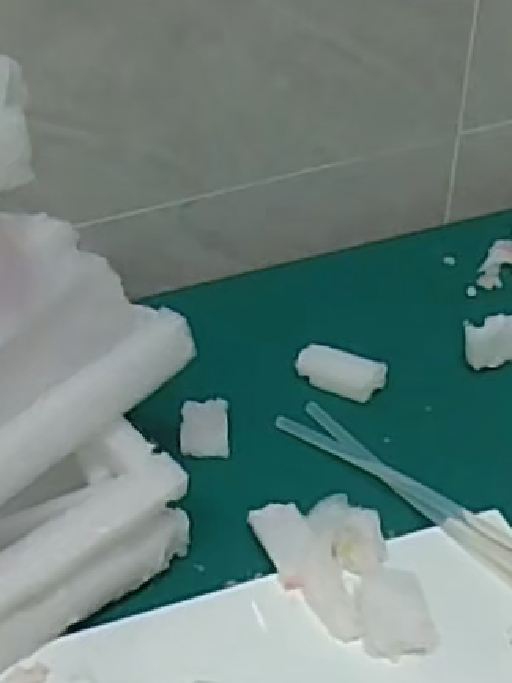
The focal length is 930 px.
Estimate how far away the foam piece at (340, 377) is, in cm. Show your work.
Edges: (295, 359), (384, 386)
Actual size ≈ 6.1 cm
Size in the image = √((384 − 295)² + (386 − 359)²) = 93 px
Depth = focal length × actual size ÷ size in the image = 930 × 6.1 ÷ 93 = 61.0 cm
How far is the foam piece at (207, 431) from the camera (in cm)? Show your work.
Edges: (208, 399), (207, 458)
Actual size ≈ 3.7 cm
Size in the image = √((208 − 207)² + (458 − 399)²) = 59 px
Depth = focal length × actual size ÷ size in the image = 930 × 3.7 ÷ 59 = 58.3 cm
